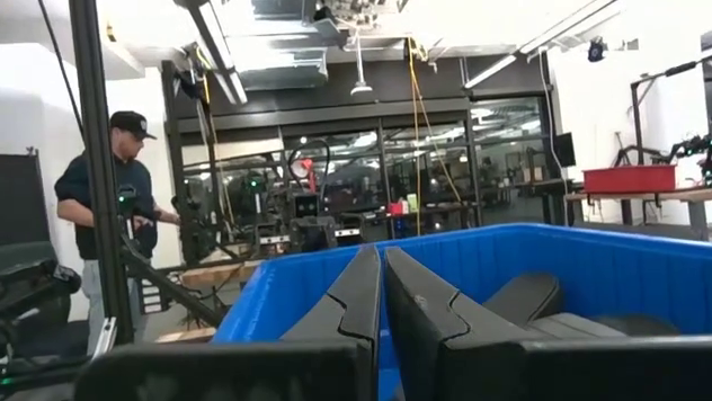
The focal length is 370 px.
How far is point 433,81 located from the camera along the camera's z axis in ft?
17.31

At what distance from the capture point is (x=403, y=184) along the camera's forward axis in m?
5.15

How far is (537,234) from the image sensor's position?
56.2 centimetres

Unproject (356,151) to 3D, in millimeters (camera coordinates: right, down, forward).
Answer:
(5, -682, 5119)

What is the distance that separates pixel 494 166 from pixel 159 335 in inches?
198.97

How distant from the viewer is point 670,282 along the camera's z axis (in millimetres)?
359

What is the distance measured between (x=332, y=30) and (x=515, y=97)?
3.05 m

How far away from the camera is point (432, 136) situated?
205.65 inches

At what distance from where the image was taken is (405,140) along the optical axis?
17.051 ft

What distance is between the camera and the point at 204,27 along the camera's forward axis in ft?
8.18

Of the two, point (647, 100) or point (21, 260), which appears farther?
point (647, 100)

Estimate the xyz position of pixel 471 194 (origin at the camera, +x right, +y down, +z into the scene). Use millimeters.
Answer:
(1617, -88, 5167)

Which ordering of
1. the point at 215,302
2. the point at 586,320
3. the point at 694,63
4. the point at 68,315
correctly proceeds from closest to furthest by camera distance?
the point at 586,320
the point at 215,302
the point at 68,315
the point at 694,63

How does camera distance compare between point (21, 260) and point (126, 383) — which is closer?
point (126, 383)

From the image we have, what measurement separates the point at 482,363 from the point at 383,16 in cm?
434.4

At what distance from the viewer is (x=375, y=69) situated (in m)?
5.22

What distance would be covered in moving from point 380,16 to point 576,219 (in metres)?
2.95
